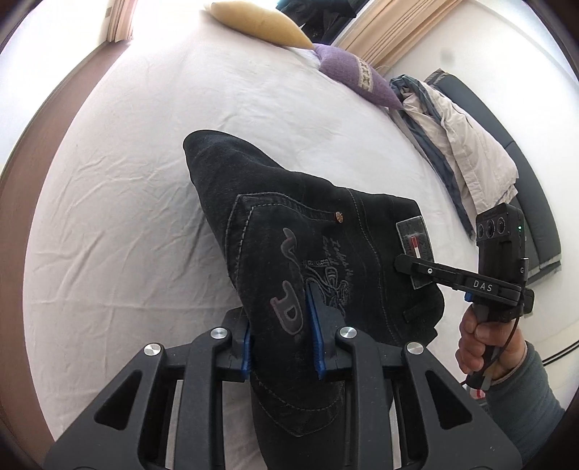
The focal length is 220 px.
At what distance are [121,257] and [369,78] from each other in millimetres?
972

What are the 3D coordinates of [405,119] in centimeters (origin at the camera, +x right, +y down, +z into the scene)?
(57.8, -55.0, 84.1)

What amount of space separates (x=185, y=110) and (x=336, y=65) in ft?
2.362

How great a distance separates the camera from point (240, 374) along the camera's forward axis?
6.5cm

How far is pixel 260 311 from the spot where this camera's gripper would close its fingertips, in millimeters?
39

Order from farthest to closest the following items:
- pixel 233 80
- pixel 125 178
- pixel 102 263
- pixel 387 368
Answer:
pixel 233 80, pixel 125 178, pixel 102 263, pixel 387 368

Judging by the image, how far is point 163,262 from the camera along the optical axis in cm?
16.3

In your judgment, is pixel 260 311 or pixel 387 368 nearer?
pixel 387 368

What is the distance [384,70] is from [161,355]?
258.1 centimetres

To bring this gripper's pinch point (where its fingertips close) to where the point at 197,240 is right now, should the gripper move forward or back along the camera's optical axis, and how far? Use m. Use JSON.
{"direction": "forward", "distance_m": 0.058}

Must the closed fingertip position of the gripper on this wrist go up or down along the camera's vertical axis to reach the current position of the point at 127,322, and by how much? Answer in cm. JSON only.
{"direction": "down", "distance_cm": 3.1}

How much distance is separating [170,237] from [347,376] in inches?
6.75

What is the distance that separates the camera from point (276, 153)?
0.302 metres

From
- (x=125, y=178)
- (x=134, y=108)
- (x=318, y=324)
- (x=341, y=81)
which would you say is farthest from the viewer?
(x=341, y=81)

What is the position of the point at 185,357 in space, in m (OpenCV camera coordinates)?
(-0.037, 0.046, 0.067)

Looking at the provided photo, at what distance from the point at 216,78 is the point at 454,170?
1.010m

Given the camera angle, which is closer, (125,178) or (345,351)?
(345,351)

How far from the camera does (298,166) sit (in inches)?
12.31

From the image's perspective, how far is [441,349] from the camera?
31.5 centimetres

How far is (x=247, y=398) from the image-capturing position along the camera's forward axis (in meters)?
0.142

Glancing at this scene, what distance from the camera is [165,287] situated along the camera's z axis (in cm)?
15.6

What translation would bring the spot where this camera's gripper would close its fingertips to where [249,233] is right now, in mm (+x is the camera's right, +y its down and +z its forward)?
(-16, -35, -22)

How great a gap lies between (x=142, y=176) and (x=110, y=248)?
0.080m

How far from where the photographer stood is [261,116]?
0.333 metres

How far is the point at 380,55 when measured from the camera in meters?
1.413

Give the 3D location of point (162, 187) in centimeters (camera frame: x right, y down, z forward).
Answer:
(-11.8, -4.5, 18.9)
